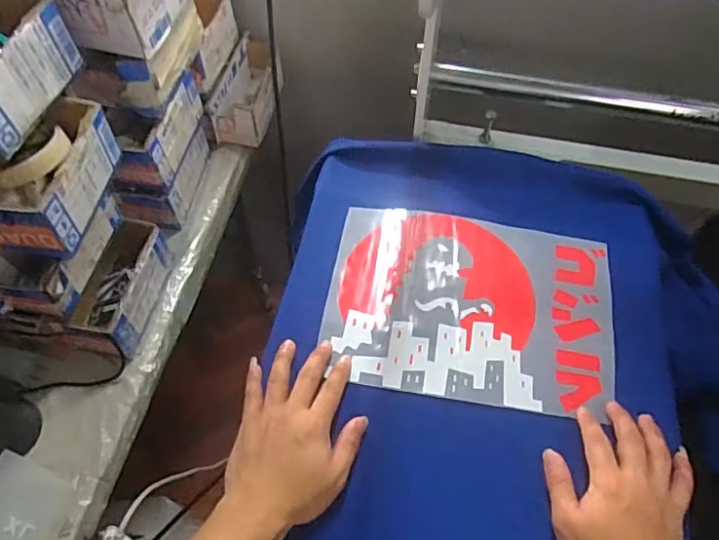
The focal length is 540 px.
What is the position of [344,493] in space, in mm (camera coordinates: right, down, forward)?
(-13, 197, 467)

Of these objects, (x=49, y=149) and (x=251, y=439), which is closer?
(x=251, y=439)

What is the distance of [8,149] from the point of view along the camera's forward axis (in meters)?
0.52

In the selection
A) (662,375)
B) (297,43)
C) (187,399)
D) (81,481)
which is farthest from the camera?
(187,399)

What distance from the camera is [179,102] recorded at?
0.73 meters

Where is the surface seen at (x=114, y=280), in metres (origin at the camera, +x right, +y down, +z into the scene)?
(-0.324, 0.014, 0.726)

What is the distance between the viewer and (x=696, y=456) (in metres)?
0.55

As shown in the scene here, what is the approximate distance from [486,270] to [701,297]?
27.0 cm

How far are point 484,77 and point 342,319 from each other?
39.0 cm

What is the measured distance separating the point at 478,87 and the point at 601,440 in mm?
482

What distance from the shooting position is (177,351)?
1.35 m

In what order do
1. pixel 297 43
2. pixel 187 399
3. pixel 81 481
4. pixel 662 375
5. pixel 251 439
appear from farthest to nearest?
pixel 187 399, pixel 297 43, pixel 81 481, pixel 662 375, pixel 251 439

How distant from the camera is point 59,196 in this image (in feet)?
1.74

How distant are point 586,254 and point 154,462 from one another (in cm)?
111.6

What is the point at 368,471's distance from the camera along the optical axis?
481 mm

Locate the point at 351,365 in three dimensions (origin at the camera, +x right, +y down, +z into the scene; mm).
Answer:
(-8, 95, 537)

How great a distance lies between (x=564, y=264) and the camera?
0.60 meters

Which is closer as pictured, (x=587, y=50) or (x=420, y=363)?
(x=420, y=363)

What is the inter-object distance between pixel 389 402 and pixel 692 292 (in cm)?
40.2

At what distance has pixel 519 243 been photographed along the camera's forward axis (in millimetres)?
616

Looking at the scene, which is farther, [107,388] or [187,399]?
[187,399]

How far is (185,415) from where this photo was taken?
4.388 ft

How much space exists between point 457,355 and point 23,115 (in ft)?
1.58
